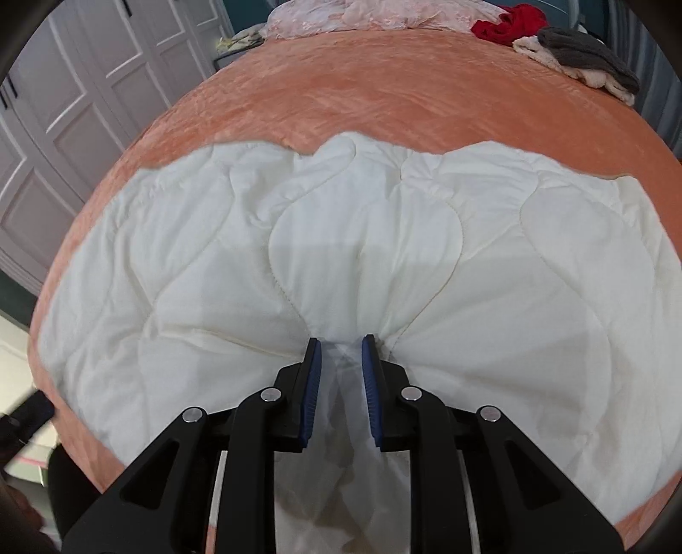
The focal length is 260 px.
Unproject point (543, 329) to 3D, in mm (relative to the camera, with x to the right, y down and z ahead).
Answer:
(105, 27, 104)

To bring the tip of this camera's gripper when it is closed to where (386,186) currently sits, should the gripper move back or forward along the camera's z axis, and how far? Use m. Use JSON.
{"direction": "forward", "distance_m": 0.028}

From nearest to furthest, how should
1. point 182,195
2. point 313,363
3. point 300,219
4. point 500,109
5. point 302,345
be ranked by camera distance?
point 313,363, point 302,345, point 300,219, point 182,195, point 500,109

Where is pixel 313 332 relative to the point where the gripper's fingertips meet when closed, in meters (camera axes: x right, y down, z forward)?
(-0.014, -0.010, -0.003)

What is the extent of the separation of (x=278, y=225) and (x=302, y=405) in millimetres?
106

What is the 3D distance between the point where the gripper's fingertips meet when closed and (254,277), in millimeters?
59

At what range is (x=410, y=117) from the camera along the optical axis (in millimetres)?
268

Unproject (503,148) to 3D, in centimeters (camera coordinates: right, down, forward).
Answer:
(14.1, -11.1, 17.5)

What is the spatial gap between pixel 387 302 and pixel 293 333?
0.048m

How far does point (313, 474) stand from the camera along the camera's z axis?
0.089m

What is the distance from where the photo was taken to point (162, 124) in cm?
46.8

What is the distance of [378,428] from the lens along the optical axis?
0.065 metres

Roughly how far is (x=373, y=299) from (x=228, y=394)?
3.31 inches

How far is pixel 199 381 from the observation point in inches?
4.29

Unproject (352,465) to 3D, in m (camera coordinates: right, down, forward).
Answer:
(0.005, 0.081, 0.092)

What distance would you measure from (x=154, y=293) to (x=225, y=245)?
0.061 metres

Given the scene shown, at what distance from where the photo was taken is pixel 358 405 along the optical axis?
0.108 metres

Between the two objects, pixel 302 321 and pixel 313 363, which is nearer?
pixel 313 363

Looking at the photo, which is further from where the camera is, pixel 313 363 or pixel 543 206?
pixel 543 206

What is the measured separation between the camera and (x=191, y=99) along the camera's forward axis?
20.78 inches

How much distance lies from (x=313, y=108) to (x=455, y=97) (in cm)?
20.8

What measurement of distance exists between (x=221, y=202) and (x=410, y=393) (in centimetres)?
15.9

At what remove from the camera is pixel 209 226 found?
15.1cm

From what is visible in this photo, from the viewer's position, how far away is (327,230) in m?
0.144

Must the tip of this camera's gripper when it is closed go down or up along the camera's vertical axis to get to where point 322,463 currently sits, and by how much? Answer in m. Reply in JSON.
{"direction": "down", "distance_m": 0.043}

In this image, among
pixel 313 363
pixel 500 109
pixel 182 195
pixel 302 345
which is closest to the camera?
pixel 313 363
